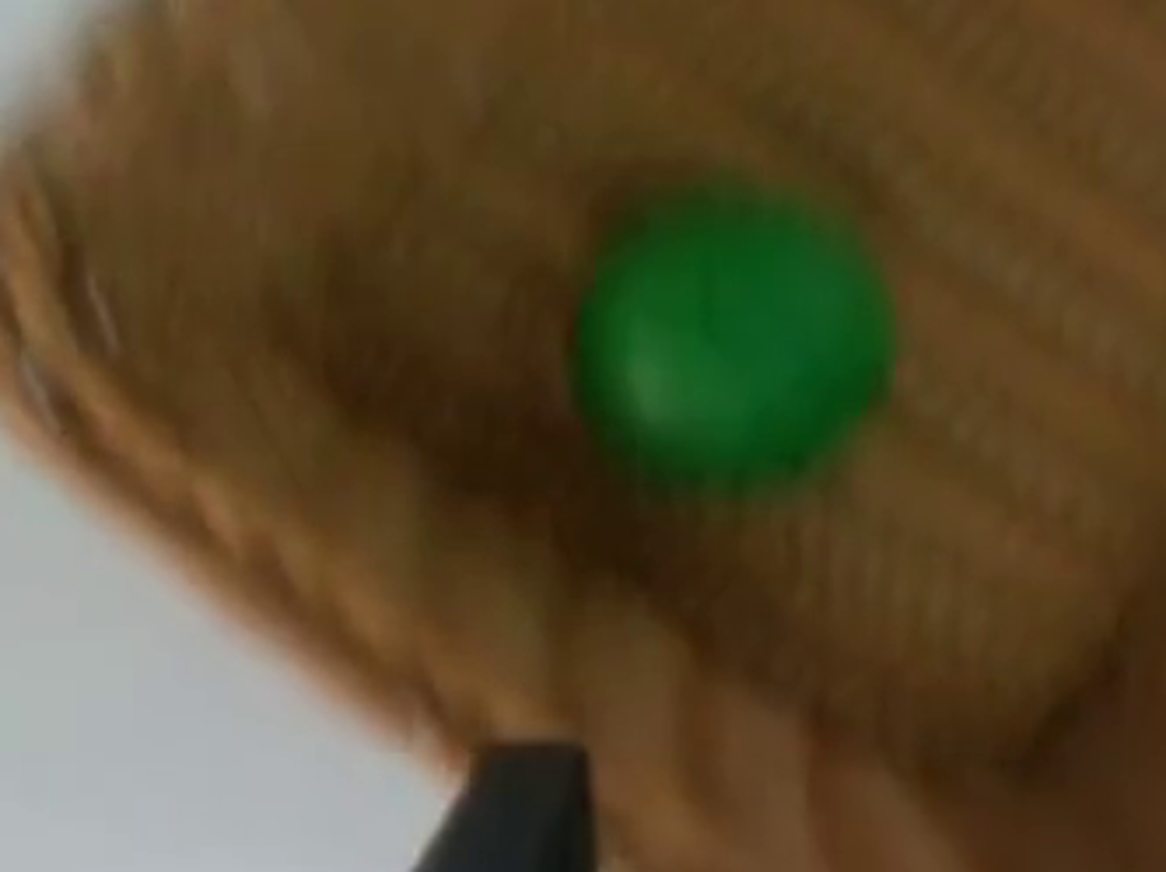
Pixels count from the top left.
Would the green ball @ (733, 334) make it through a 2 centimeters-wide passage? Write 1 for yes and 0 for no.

0

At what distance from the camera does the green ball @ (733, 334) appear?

That's 10.7 inches.

